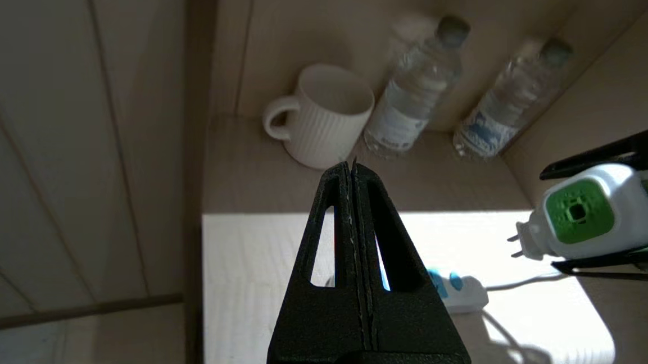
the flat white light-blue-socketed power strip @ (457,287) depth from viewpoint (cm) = 38
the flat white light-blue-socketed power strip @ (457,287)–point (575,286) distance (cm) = 21
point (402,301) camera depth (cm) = 8
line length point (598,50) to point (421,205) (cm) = 30
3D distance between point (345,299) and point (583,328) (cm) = 50
